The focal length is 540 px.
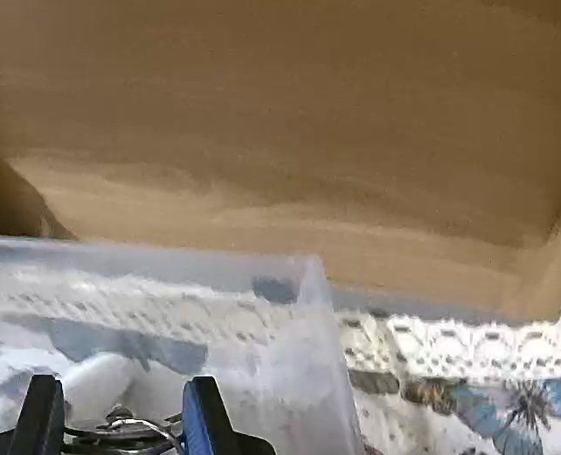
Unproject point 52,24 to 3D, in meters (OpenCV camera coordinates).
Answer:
(-0.131, -0.127, 0.292)

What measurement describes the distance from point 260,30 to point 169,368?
0.20 metres

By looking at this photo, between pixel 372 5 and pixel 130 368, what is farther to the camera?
pixel 372 5

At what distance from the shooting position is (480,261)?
38.7cm

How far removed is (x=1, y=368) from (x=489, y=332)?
0.29m

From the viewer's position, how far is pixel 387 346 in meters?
0.31

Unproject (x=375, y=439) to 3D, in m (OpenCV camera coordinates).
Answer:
(0.054, 0.107, 0.264)

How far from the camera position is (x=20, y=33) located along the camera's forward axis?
0.961 ft

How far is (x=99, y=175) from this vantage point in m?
0.35

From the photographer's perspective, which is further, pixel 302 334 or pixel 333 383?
pixel 302 334

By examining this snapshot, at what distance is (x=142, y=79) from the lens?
31.6 centimetres

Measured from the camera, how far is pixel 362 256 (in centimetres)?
38.5

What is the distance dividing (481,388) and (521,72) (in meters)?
0.19

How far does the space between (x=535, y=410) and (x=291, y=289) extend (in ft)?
0.56

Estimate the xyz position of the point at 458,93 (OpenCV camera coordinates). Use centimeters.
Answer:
(11.6, -8.3, 32.3)

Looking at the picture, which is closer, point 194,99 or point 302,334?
point 302,334

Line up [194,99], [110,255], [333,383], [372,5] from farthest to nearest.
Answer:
[194,99] > [372,5] > [110,255] > [333,383]

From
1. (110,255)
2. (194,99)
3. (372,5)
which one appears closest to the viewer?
(110,255)

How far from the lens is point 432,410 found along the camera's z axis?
0.29m

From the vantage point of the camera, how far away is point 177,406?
0.26 meters

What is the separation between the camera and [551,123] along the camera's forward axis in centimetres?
32.9

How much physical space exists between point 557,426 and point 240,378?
0.20 m
